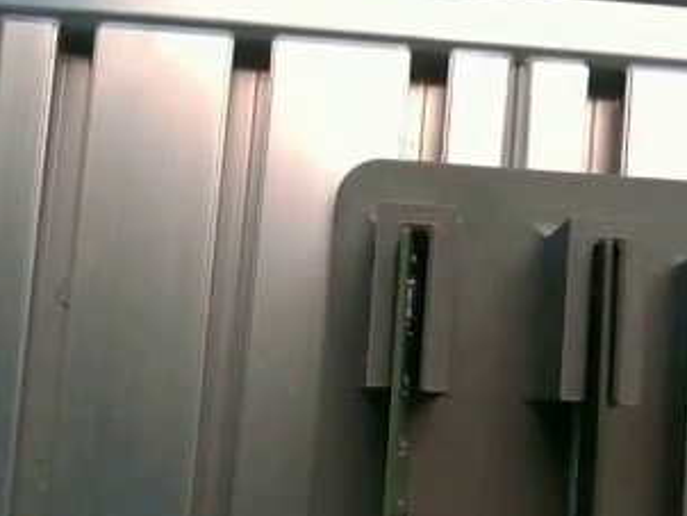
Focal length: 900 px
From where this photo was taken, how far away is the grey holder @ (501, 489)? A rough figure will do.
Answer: About 0.18 metres
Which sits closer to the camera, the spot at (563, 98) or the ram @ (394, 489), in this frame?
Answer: The ram @ (394, 489)
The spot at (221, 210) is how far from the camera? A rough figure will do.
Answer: About 0.20 metres
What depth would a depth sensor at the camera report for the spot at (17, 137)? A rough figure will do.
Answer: About 0.21 metres
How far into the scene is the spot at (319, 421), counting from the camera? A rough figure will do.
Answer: About 0.19 metres
